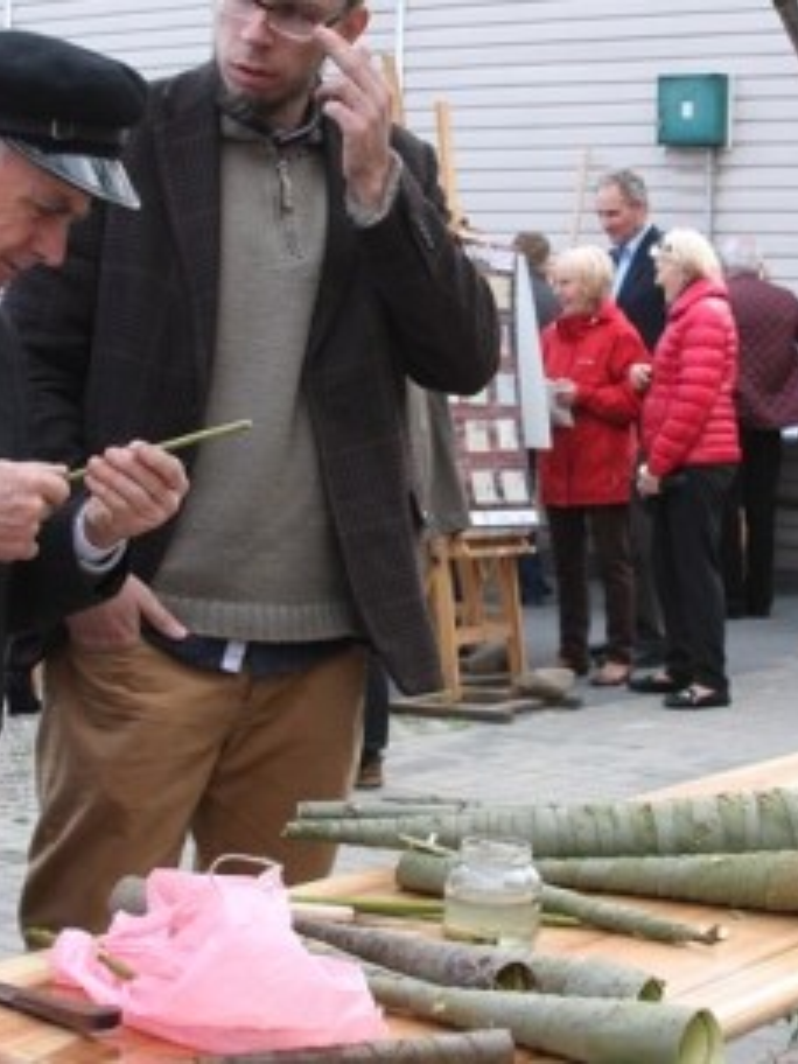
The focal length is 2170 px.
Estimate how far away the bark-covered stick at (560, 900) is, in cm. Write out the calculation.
Edges: (397, 867), (726, 933)
Real size ≈ 40.0 cm
Size in pixels = √((726 - 397)² + (933 - 867)²) = 336 px
Depth = focal length × real size / size in pixels = 2170 × 40.0 / 336 = 258.3 cm
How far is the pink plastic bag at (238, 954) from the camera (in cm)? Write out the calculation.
Edges: (59, 984), (341, 958)
Real size ≈ 26.7 cm
Size in pixels = √((341 - 59)² + (984 - 958)²) = 283 px
Depth = focal length × real size / size in pixels = 2170 × 26.7 / 283 = 204.7 cm
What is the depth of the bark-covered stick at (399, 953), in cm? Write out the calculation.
Edges: (299, 934), (534, 978)
Real size ≈ 25.3 cm
Size in pixels = √((534 - 299)² + (978 - 934)²) = 239 px
Depth = focal length × real size / size in pixels = 2170 × 25.3 / 239 = 229.7 cm
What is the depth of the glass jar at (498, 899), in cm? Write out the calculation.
Edges: (491, 839), (491, 944)
Real size ≈ 11.9 cm
Size in pixels = 944 - 839 = 105 px
Depth = focal length × real size / size in pixels = 2170 × 11.9 / 105 = 245.9 cm
